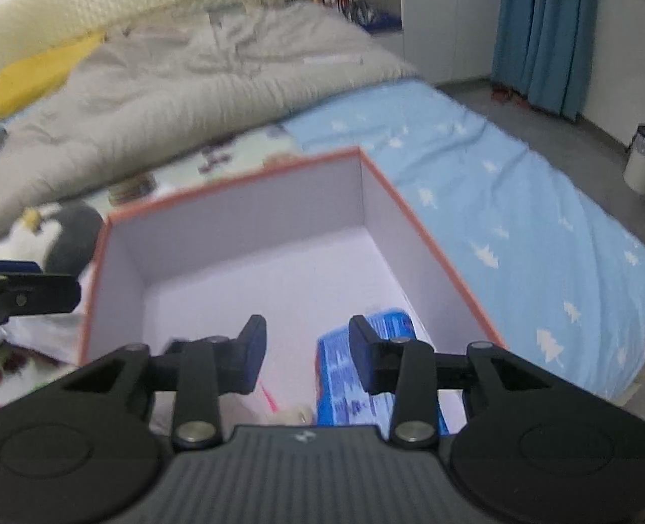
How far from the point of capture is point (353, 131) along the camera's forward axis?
671 mm

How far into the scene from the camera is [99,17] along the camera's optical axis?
4.247ft

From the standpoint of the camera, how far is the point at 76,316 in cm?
38.8

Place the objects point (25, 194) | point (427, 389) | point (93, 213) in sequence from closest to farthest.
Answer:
1. point (427, 389)
2. point (93, 213)
3. point (25, 194)

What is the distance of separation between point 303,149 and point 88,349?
49.1cm

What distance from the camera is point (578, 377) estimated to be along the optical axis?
31.7 cm

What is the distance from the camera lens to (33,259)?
0.372 m

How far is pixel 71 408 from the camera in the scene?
55 mm

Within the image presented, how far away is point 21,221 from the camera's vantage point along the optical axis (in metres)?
0.390

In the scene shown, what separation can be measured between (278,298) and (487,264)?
25.8 centimetres

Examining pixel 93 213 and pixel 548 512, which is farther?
pixel 93 213

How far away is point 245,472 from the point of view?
0.048 metres

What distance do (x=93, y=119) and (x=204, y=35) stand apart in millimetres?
492

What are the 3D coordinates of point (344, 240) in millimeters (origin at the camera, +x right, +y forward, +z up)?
(28, 478, 28)

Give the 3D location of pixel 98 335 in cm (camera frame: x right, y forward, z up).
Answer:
(-20.3, 29.3, -7.1)

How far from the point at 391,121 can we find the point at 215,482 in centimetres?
72.7

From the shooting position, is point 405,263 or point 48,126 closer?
point 405,263

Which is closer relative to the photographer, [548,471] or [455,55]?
[548,471]

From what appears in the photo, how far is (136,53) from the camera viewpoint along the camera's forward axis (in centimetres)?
90.1

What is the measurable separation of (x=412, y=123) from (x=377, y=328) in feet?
1.637

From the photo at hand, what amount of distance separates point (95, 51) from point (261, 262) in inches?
40.08

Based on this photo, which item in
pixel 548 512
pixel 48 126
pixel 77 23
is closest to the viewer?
pixel 548 512

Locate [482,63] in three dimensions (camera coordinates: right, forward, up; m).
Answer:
(1.008, 1.915, 1.204)
